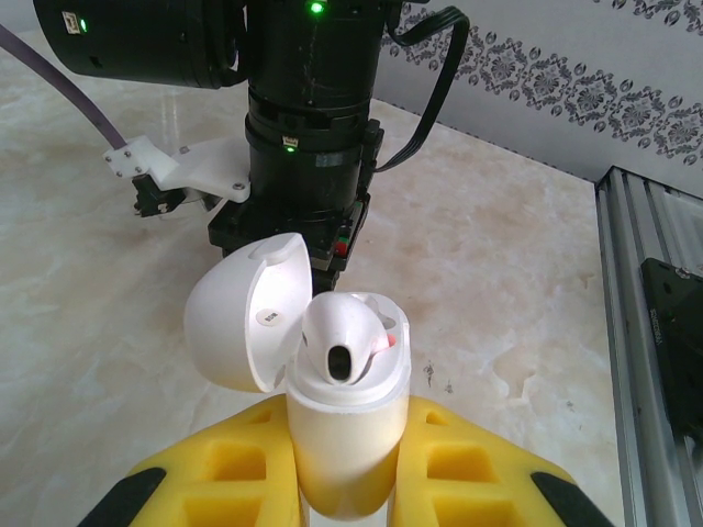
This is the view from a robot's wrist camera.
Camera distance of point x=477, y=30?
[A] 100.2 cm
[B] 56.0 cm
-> B
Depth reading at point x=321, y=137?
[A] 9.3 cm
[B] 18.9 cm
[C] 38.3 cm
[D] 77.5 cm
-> B
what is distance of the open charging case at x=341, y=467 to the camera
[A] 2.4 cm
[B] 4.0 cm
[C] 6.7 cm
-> C
